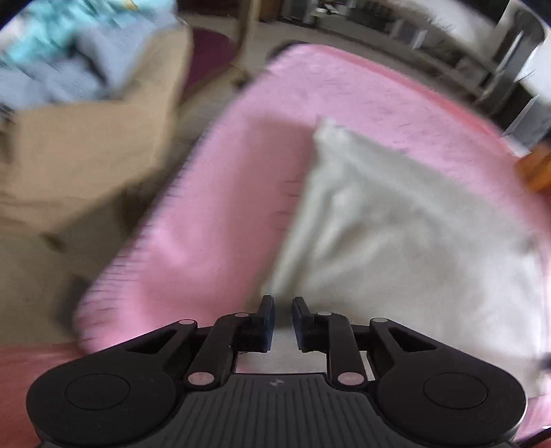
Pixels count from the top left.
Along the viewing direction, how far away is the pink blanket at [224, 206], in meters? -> around 0.210m
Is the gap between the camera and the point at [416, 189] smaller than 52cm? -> yes
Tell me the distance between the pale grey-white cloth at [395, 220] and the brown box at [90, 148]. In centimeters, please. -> around 26.0cm
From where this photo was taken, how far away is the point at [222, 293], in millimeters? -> around 177mm
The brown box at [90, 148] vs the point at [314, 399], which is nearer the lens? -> the point at [314, 399]
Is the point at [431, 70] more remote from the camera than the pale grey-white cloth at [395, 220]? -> yes
